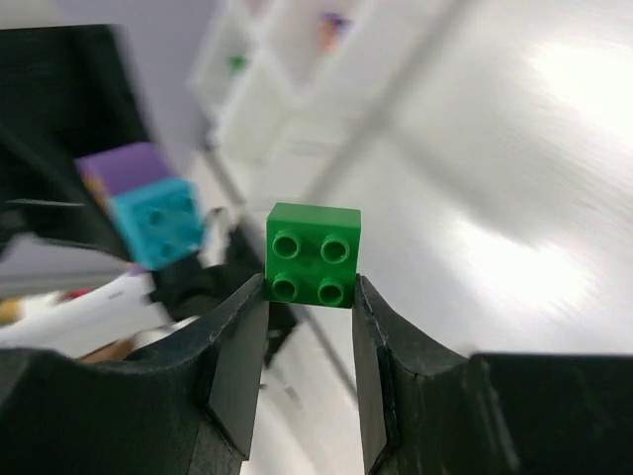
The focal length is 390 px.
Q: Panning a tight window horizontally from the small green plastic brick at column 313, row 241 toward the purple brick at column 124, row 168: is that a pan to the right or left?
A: left
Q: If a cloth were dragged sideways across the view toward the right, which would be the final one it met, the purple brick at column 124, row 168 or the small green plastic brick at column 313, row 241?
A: the small green plastic brick
